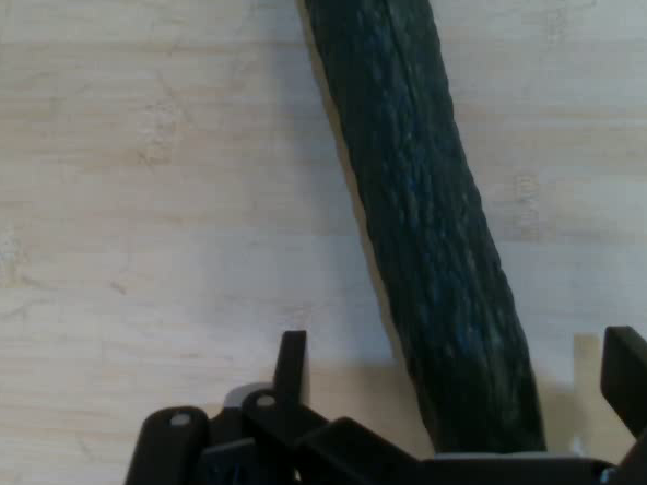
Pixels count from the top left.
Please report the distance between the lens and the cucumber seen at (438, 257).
Approximately 19.2 centimeters.
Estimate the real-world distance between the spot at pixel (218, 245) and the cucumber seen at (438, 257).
They're about 8.6 centimeters apart.
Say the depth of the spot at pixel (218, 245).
The spot at pixel (218, 245) sits about 24.0 centimeters away.
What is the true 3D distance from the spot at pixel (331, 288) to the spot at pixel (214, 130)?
7.5 centimeters
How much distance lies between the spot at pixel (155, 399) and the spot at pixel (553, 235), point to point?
approx 14.8 centimeters
